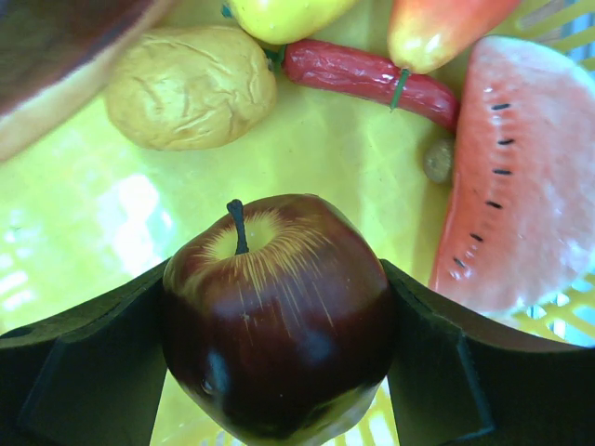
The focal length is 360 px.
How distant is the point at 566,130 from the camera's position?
0.571 feet

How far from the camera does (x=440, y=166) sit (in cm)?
21.2

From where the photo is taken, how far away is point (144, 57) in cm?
16.8

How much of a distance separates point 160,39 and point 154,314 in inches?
5.13

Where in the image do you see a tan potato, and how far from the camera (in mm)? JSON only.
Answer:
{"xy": [190, 88], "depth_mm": 168}

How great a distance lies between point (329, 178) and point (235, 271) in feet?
0.48

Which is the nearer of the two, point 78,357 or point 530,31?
point 78,357

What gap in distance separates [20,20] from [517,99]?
0.727ft

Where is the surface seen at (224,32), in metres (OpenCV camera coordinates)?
(-0.034, -0.091, 0.173)

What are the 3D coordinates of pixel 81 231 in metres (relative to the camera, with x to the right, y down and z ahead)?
(-0.139, 0.007, 0.233)

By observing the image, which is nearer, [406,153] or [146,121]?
[146,121]

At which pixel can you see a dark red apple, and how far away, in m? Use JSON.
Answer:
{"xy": [279, 316], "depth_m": 0.090}

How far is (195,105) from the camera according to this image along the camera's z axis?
0.17 m

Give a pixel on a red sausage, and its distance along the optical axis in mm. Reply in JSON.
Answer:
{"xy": [366, 73], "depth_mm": 194}

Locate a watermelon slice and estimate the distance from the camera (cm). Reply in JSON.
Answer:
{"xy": [521, 177], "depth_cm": 18.5}

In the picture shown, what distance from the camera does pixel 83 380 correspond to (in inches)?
2.95

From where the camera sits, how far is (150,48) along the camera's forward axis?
169 millimetres

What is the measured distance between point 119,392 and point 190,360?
0.060ft

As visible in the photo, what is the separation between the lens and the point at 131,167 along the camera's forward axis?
227 millimetres

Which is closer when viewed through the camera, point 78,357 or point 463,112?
point 78,357

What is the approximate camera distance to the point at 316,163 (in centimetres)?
22.9
